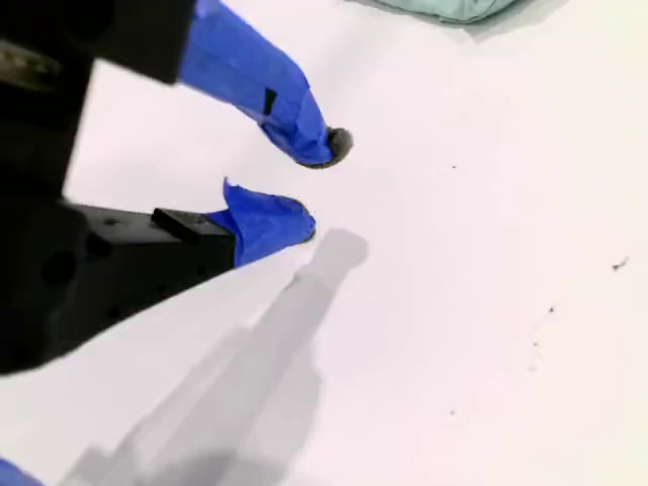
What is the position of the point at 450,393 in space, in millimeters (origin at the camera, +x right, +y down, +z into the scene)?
(29, 48, 122)

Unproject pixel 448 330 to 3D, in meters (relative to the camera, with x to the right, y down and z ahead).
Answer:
(0.031, 0.032, 0.132)

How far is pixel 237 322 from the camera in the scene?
0.158 metres

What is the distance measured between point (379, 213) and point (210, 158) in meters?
0.099

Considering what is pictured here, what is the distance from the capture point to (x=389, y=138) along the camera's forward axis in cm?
19.3

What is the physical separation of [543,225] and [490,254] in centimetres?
2.0

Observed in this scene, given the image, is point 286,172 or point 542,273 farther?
point 286,172

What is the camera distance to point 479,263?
141 millimetres

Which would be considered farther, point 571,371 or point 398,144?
point 398,144

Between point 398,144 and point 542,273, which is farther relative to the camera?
point 398,144

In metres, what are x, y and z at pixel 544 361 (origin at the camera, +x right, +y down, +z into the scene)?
(0.053, 0.038, 0.119)

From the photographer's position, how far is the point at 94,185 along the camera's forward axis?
0.228 meters

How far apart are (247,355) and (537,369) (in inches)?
3.55

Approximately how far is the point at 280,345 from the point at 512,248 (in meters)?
0.084

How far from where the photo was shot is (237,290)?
0.165 m

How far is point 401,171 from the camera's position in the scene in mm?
178

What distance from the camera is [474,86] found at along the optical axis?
0.193m

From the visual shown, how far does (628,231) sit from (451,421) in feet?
0.264

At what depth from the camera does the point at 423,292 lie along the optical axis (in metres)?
0.141

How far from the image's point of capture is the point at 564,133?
162 millimetres
